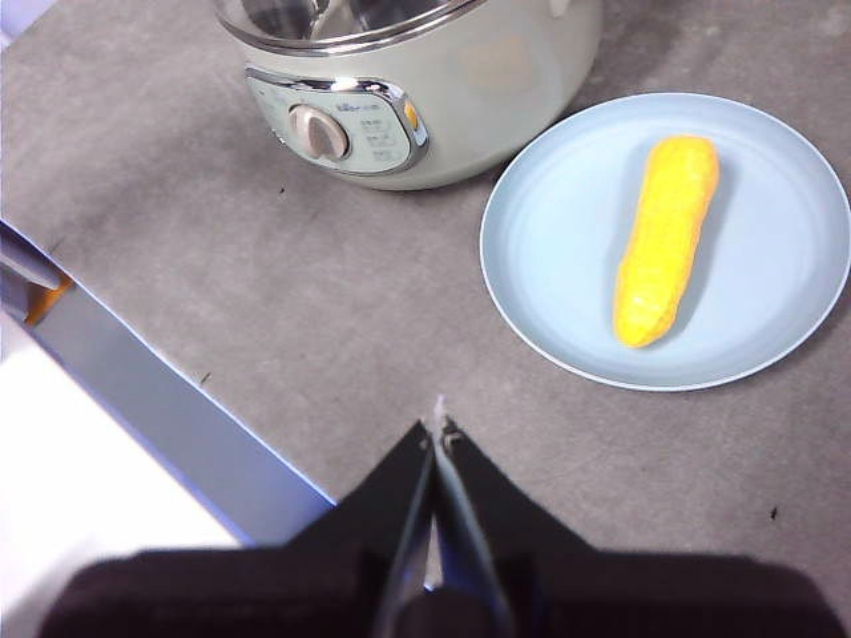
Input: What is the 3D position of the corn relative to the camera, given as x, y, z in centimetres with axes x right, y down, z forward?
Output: 12.6, -4.3, 32.5
